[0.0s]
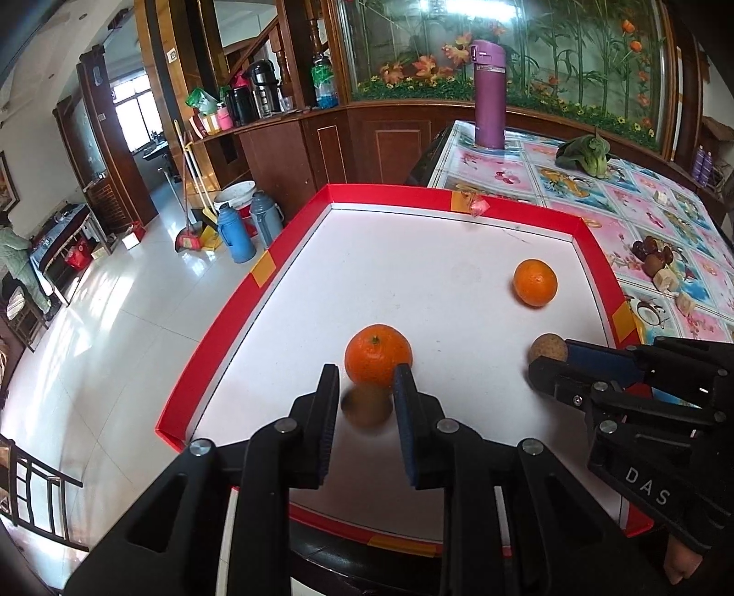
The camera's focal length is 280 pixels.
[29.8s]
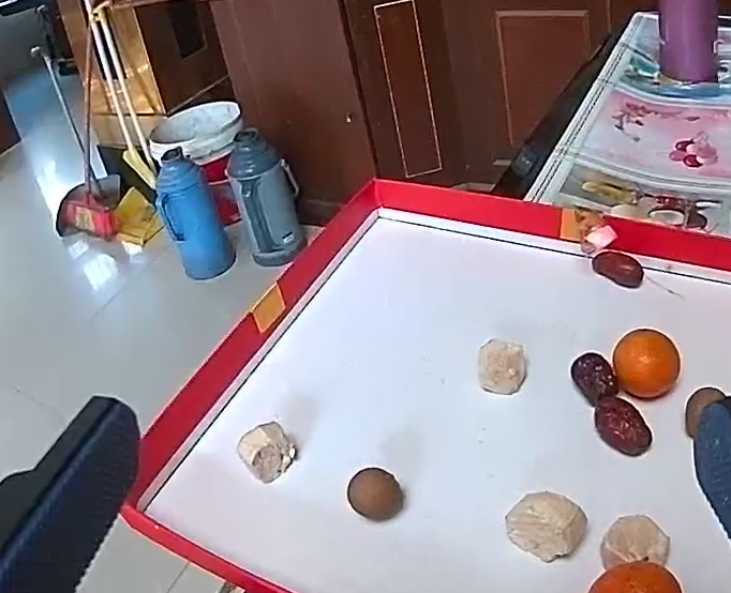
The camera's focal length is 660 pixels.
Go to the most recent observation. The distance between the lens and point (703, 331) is 31 cm.
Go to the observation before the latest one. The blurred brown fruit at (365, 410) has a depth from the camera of 12 cm.
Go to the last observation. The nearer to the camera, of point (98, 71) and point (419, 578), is point (419, 578).
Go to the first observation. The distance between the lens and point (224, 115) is 119 cm.
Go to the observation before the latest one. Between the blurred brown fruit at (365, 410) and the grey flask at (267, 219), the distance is 151 cm.
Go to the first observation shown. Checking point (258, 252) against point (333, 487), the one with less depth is point (333, 487).
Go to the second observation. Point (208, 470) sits 30 cm from the camera.
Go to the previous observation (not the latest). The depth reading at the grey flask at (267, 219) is 144 cm.
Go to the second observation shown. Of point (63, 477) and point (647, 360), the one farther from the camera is point (647, 360).
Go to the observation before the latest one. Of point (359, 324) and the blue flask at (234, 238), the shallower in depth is point (359, 324).
